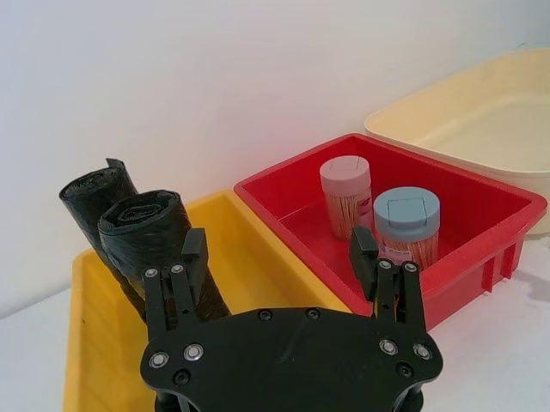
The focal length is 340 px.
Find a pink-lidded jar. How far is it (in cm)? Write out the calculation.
Pixel: (345, 184)
Opposite edges: (326, 202), (371, 193)
Apparent size = sqrt((371 - 326)^2 + (202 - 193)^2) = 46 px
Actual size: about 5.0 cm
Distance = focal length * actual size / apparent size = 340 * 5.0 / 46 = 37.0 cm
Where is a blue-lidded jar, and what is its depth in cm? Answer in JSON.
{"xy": [406, 211], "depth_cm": 28.8}
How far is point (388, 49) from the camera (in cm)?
53.0
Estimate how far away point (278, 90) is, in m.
0.46
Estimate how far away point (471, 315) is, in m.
0.29
